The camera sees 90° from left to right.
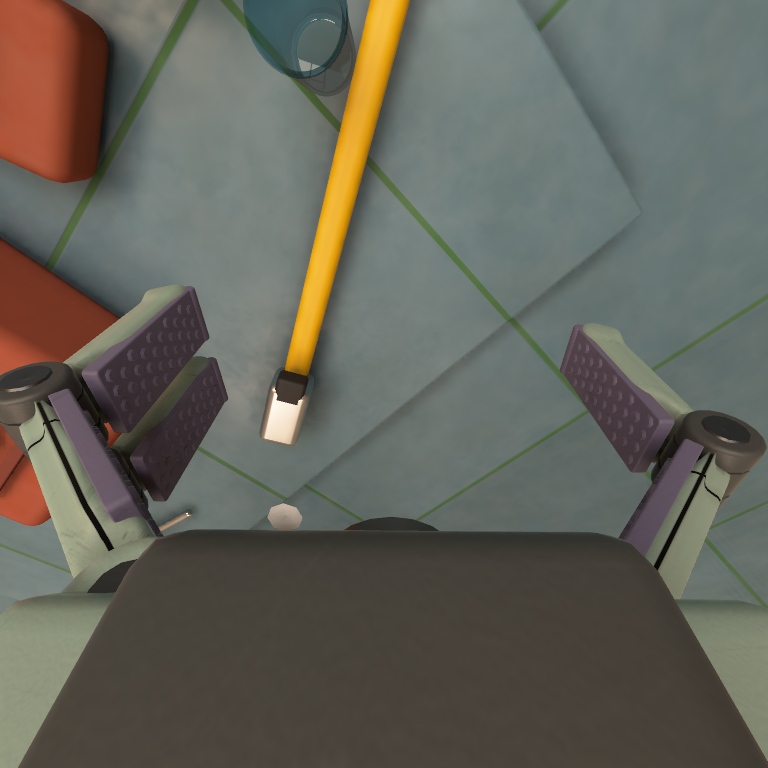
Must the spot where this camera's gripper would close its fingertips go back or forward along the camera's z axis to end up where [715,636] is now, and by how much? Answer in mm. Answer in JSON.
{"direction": "back", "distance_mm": 95}

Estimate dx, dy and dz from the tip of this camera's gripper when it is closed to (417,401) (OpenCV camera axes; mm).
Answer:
(50, 40, 468)

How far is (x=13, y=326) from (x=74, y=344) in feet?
0.152

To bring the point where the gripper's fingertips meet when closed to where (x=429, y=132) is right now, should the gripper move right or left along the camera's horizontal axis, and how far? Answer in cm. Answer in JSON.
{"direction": "right", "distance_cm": 4.2}

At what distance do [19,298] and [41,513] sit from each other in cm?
25.9

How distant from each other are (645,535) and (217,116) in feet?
1.474

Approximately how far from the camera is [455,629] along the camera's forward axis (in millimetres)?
19

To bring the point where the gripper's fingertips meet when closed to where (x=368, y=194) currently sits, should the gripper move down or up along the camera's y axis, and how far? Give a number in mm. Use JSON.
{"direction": "up", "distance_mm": 182}

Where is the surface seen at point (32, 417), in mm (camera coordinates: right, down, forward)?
(-68, 7, 75)

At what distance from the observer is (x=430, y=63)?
1.119ft

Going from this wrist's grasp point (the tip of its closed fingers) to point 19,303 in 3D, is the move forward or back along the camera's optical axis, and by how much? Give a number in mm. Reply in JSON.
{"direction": "forward", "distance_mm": 239}

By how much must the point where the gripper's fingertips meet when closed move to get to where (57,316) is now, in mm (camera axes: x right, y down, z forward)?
(-334, -56, 260)

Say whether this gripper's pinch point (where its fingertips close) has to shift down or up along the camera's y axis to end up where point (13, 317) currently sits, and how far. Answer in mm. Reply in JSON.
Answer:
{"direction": "up", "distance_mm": 49}

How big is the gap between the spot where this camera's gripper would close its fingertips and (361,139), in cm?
29.8

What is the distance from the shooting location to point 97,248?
42.0cm

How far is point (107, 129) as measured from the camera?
0.363 m

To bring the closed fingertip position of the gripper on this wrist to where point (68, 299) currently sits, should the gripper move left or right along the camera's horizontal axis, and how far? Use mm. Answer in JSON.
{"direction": "left", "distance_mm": 341}

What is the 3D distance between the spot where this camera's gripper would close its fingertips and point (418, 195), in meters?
0.324

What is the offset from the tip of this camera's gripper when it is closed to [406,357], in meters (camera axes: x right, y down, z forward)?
(0.028, -0.022, 0.368)

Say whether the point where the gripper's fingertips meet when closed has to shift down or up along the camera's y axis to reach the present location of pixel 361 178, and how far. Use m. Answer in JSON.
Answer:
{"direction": "up", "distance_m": 0.186}
